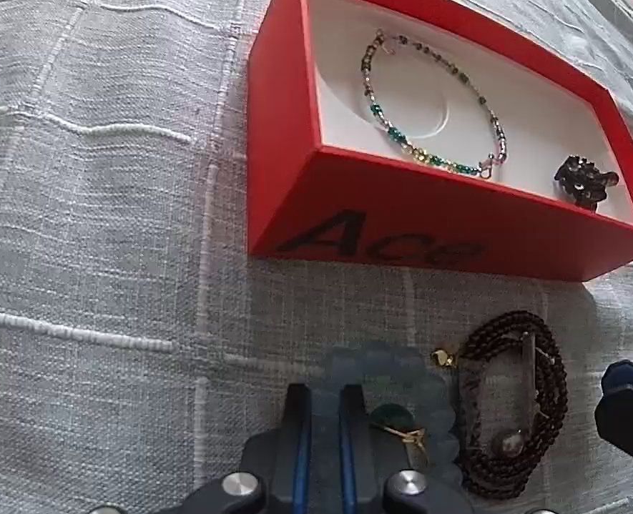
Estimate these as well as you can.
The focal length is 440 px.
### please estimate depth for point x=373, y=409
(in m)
Roughly 0.130 m from the viewpoint.

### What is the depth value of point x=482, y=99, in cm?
I'd say 15.3 cm.

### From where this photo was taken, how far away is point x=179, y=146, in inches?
Close to 5.5 in.

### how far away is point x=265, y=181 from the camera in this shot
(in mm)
Its depth is about 124 mm.

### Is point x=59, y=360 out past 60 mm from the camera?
Yes

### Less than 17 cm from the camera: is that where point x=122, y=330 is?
Yes

